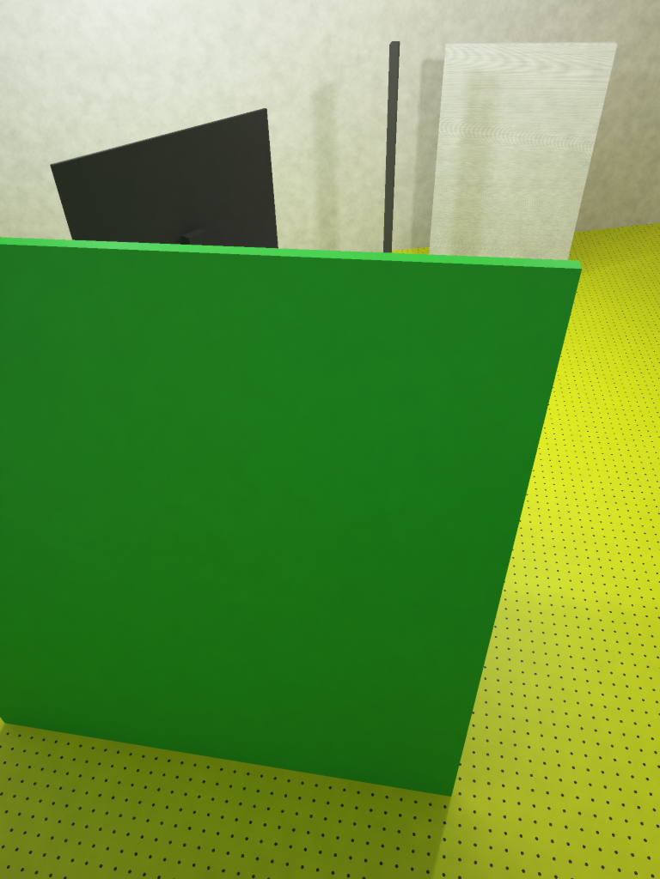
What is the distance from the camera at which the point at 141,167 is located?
48.53 inches

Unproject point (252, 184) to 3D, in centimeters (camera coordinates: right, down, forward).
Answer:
(-18.8, -61.4, 147.7)

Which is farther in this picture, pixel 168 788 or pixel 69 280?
pixel 168 788

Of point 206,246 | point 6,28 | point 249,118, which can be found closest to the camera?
point 206,246

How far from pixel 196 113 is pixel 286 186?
0.604m

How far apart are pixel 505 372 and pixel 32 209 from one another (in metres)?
3.414

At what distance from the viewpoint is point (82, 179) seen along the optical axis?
114.8 centimetres

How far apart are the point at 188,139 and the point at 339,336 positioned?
848mm

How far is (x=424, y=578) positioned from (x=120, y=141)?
3.140m

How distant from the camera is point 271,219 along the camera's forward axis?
1571 mm

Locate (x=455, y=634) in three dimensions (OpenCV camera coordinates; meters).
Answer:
(0.207, 0.324, 1.015)

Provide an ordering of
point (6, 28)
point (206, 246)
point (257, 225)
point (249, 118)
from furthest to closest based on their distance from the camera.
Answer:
point (6, 28)
point (257, 225)
point (249, 118)
point (206, 246)

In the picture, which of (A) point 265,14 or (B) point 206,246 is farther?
(A) point 265,14

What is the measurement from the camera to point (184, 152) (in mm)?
1296

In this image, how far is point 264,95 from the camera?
320.7 cm

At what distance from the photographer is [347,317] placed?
67.7 cm

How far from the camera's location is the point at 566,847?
4.355 feet

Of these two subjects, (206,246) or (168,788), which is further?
(168,788)

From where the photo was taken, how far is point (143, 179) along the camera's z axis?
1.248m

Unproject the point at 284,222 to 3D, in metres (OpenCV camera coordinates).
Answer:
(-0.273, -1.289, 3.639)

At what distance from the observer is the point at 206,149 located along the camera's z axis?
1.337m

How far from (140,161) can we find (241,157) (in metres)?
0.279

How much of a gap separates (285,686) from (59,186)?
40.98 inches
